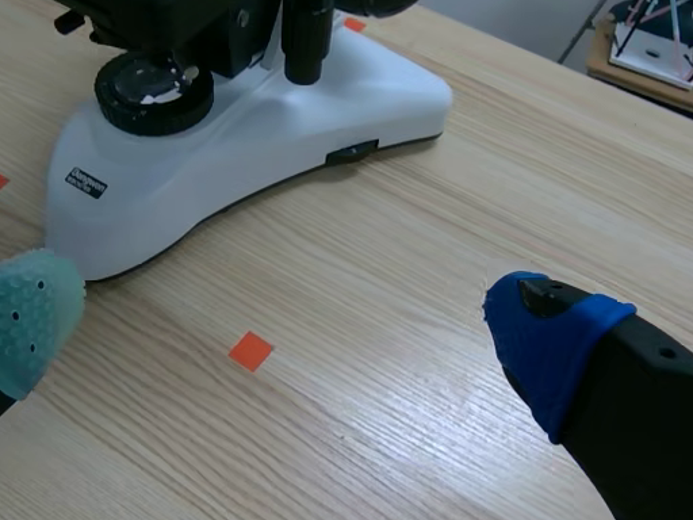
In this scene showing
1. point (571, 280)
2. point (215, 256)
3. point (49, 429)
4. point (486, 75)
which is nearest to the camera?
point (49, 429)

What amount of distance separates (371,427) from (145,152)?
19.5cm

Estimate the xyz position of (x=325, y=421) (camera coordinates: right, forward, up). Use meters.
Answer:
(-0.012, 0.287, -0.089)

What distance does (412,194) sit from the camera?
15.31 inches

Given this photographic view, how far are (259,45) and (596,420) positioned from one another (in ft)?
1.000

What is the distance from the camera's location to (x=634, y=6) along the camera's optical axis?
1058 millimetres

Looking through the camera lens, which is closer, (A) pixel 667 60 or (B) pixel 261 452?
(B) pixel 261 452

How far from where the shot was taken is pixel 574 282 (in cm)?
36.4

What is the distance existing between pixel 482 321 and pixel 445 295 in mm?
28

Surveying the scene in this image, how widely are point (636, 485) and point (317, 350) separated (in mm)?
240

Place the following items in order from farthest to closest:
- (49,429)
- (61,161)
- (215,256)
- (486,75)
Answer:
(486,75) > (215,256) > (61,161) > (49,429)

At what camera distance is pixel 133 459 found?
262 mm

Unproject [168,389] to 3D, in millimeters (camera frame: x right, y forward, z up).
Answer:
(-98, 285, -71)

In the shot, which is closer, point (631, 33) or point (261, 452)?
point (261, 452)

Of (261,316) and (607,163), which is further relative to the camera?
(607,163)

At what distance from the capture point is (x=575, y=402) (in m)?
0.094

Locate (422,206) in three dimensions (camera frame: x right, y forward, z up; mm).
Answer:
(54, 384, 38)

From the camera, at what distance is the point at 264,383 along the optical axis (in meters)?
0.294

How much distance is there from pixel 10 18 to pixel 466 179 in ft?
1.332

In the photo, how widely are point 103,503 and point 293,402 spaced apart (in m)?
0.107

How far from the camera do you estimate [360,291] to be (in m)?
0.337

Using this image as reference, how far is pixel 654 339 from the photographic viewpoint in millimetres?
82

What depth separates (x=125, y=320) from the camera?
0.304 meters
